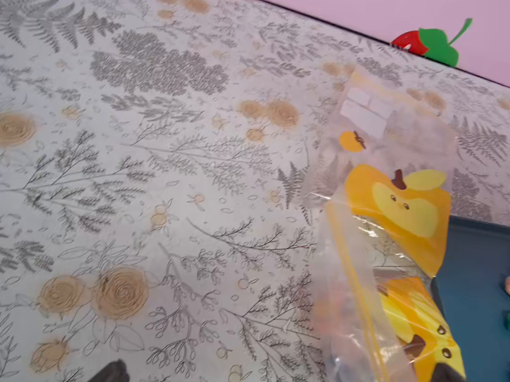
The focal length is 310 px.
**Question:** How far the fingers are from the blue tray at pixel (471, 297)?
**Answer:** Close to 298 mm.

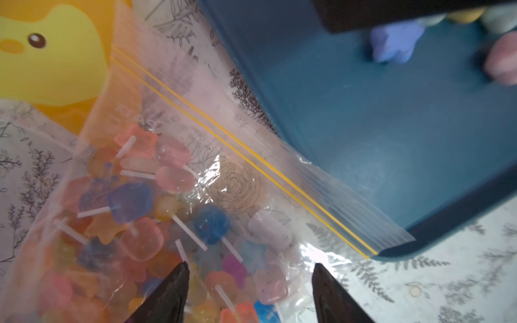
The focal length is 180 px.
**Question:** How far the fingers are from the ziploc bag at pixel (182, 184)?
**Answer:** Close to 64 mm.

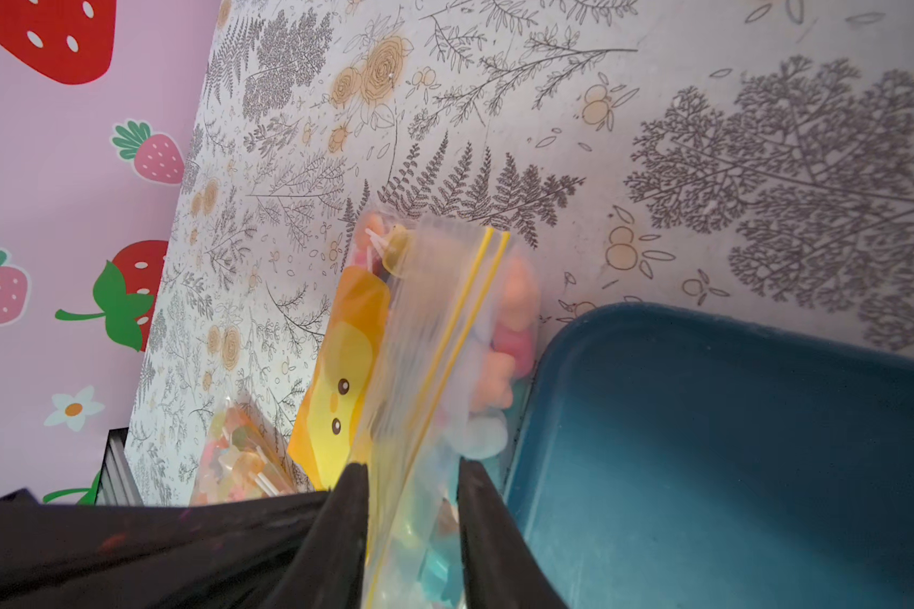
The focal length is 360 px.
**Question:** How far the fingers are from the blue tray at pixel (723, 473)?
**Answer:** Close to 98 mm.

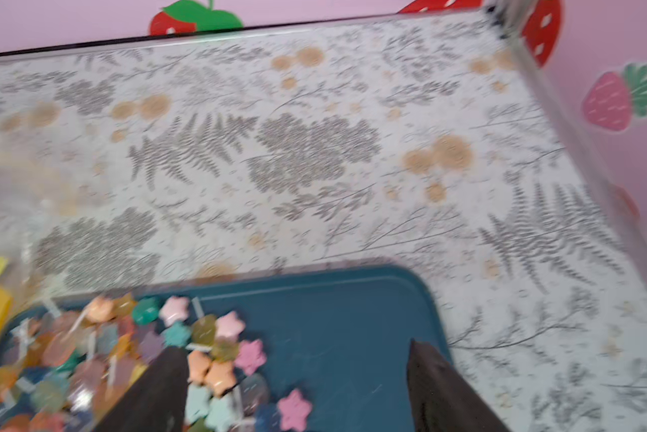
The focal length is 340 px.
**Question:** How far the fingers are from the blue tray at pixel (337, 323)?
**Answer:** Close to 208 mm.

